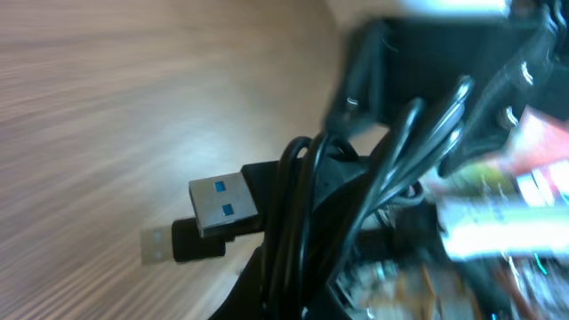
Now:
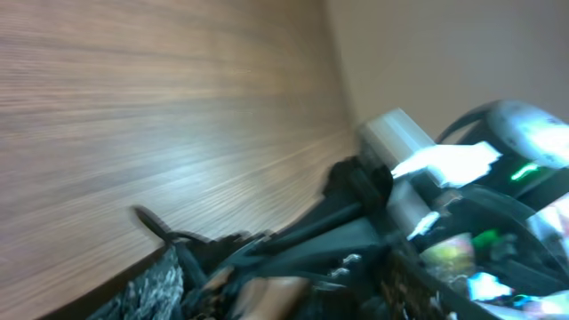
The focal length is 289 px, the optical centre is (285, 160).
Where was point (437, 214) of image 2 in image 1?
moved
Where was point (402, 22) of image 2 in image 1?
out of view
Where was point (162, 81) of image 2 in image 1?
[140, 61]
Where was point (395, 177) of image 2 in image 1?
moved
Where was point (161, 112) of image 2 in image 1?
[148, 92]
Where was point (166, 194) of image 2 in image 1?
[177, 172]
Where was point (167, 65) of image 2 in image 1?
[141, 43]
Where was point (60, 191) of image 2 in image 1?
[69, 191]
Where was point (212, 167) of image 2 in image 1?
[217, 136]
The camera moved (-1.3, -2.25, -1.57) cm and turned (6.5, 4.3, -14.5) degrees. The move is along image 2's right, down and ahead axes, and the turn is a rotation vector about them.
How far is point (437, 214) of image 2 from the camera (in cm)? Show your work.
Match in image 1: it moved, so can't triangulate
Estimated depth ~ 18.0 cm
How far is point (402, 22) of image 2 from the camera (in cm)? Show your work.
Match in image 1: out of view, so can't triangulate
Estimated depth ~ 78.8 cm
